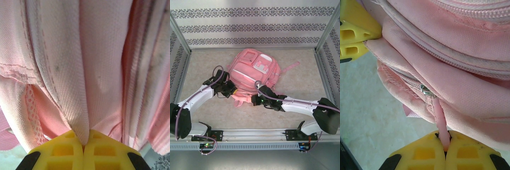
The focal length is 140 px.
> Tell me the distance from the viewpoint to the student bag seen at [481, 71]. Use a full sentence.
Along the camera's viewing axis, the student bag seen at [481, 71] is 0.092 m out.
> Looking down from my wrist, is the student bag seen at [481, 71] off to my left? (yes/no)
No
